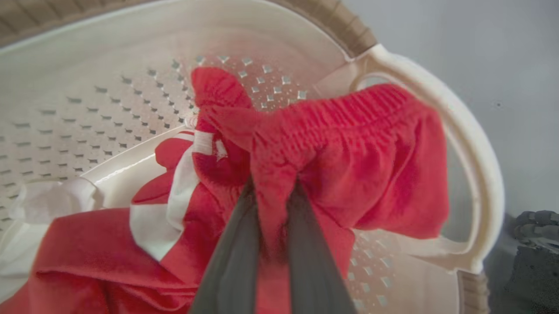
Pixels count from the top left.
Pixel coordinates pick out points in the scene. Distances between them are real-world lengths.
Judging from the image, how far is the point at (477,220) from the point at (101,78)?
19.3 cm.
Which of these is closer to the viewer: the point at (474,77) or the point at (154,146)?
The point at (154,146).
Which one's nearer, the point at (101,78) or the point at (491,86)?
The point at (101,78).
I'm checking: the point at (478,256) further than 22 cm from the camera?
No.
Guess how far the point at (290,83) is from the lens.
14.4 cm.
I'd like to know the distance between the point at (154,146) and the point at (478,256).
24.0 cm.
